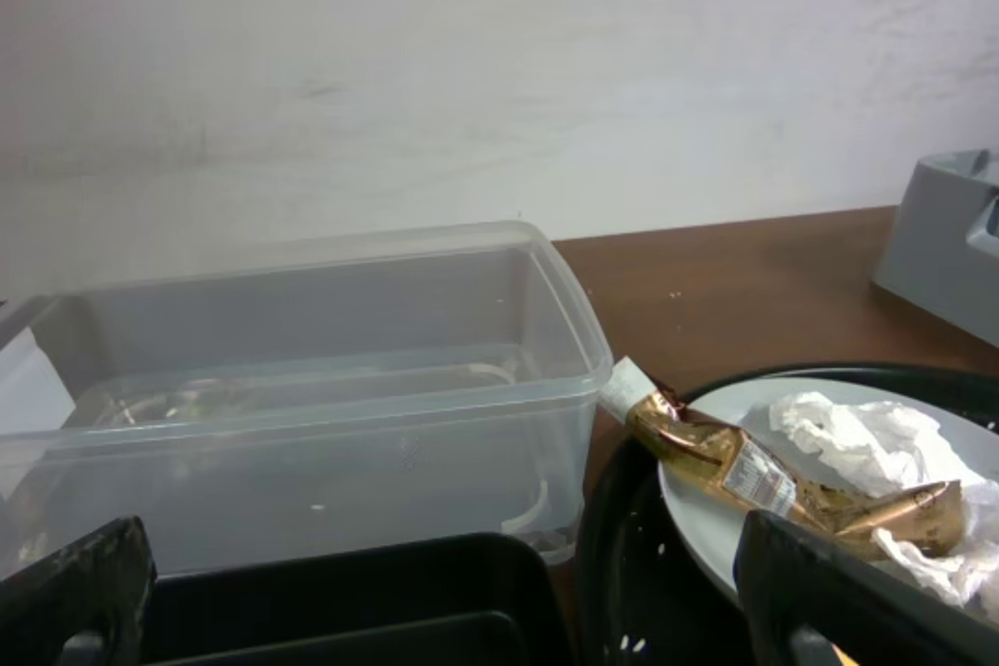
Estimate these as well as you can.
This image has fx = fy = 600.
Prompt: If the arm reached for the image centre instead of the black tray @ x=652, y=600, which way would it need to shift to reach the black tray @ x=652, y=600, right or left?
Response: Right.

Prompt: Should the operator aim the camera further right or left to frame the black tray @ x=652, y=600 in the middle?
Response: Right.

